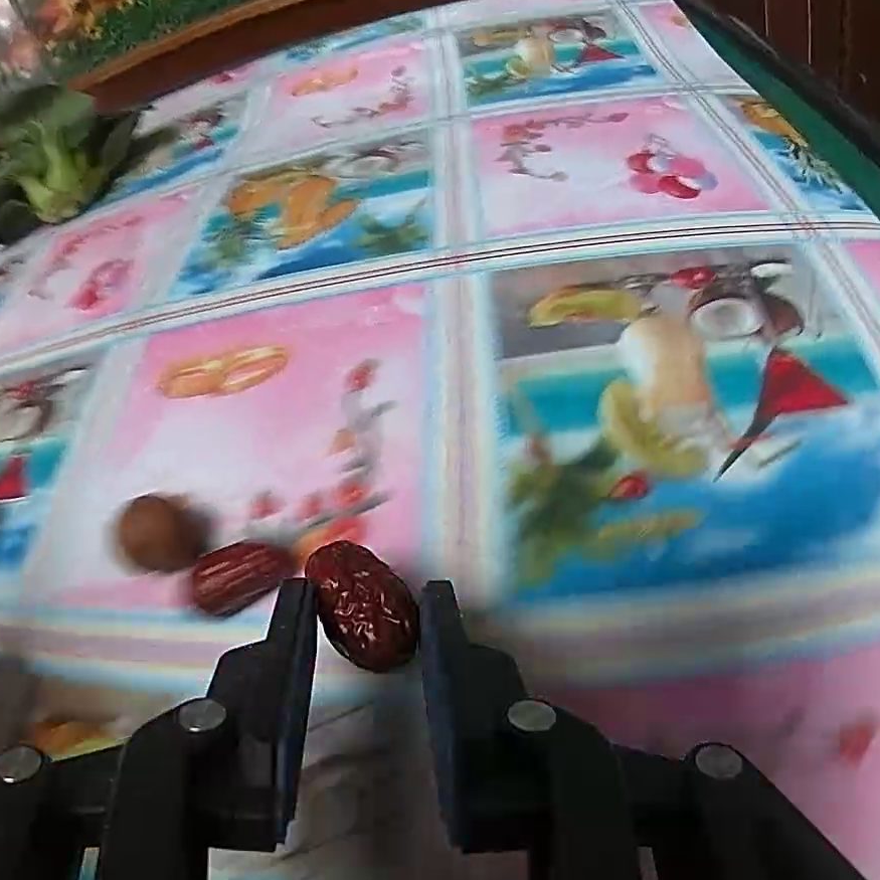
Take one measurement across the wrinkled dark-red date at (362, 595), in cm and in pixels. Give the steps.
Real size ≈ 2.9 cm
Edges: (343, 540), (390, 672)
Apparent size = √((390 − 343)² + (672 − 540)²) = 140 px
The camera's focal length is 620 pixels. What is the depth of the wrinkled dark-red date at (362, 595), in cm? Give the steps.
Depth = focal length × real size / apparent size = 620 × 2.9 / 140 = 12.8 cm
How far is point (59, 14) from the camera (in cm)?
98.4
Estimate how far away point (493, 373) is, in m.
0.187
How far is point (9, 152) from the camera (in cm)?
35.5
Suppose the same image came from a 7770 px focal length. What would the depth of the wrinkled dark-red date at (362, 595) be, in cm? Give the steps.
Depth = focal length × real size / apparent size = 7770 × 2.9 / 140 = 160.9 cm
